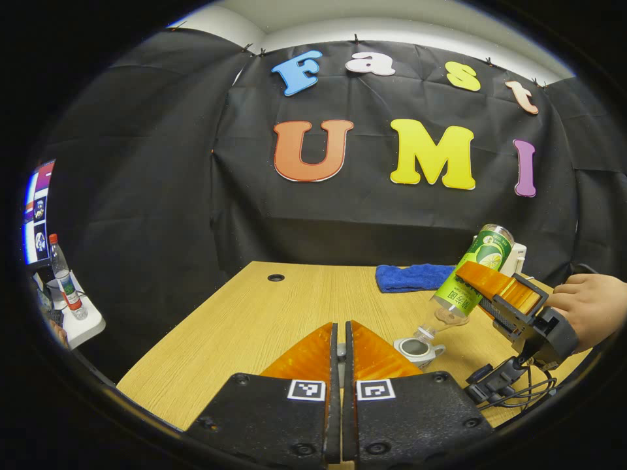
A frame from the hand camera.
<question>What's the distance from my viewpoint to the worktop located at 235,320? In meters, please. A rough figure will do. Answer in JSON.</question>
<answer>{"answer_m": 0.38}</answer>
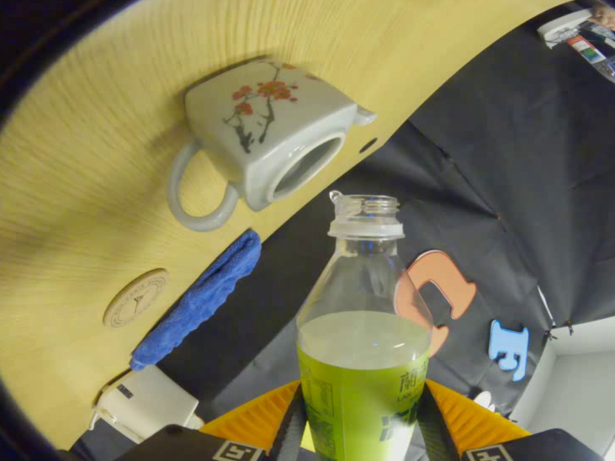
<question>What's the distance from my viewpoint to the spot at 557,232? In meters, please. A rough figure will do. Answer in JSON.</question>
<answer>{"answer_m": 0.68}</answer>
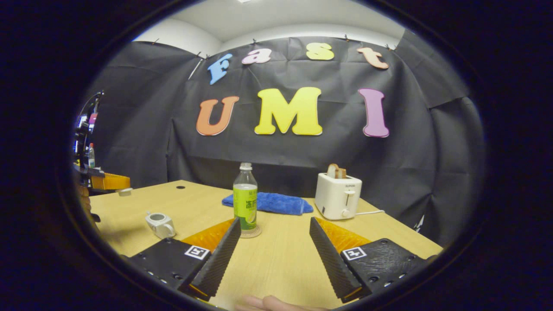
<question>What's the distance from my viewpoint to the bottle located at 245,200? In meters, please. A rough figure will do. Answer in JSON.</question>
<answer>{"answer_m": 0.32}</answer>
